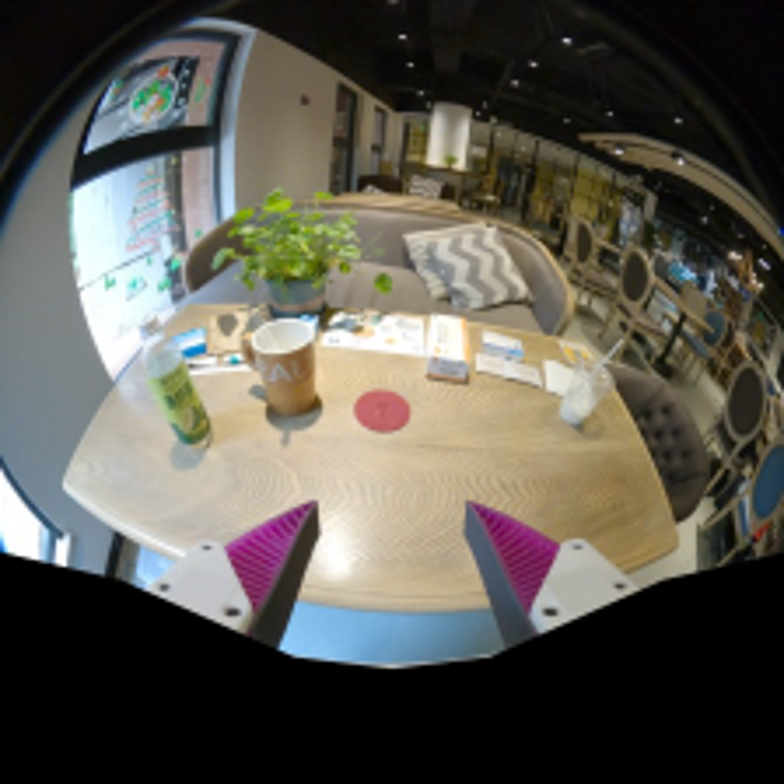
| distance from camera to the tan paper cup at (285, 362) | 0.386 m. |
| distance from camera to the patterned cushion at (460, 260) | 1.246 m. |
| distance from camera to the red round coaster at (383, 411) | 0.493 m. |
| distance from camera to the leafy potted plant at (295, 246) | 0.510 m. |
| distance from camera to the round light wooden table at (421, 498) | 0.384 m. |
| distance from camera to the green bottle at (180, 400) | 0.331 m. |
